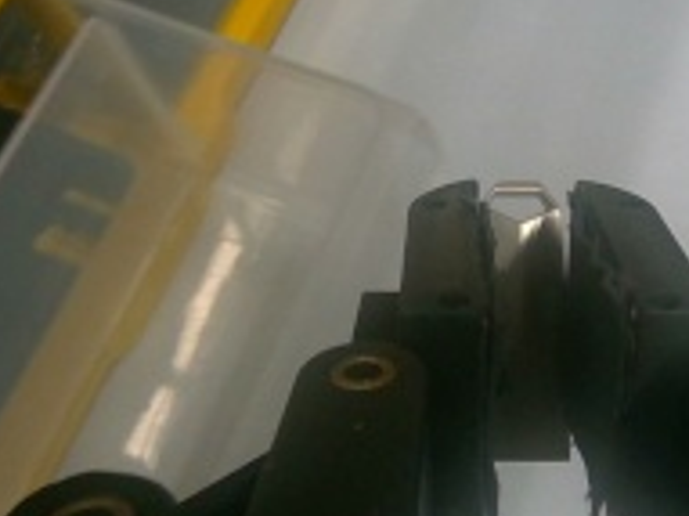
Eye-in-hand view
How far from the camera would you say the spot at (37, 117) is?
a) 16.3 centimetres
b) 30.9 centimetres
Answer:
a
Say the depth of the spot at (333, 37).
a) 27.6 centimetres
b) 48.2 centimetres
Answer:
a
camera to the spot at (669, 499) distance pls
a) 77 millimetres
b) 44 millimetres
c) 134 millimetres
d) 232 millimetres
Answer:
a
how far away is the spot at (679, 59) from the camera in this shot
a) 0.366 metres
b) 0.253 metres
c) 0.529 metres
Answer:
b
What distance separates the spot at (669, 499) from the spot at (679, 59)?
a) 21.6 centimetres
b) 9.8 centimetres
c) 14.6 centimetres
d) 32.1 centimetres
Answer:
a
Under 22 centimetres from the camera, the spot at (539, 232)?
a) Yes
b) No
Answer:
a
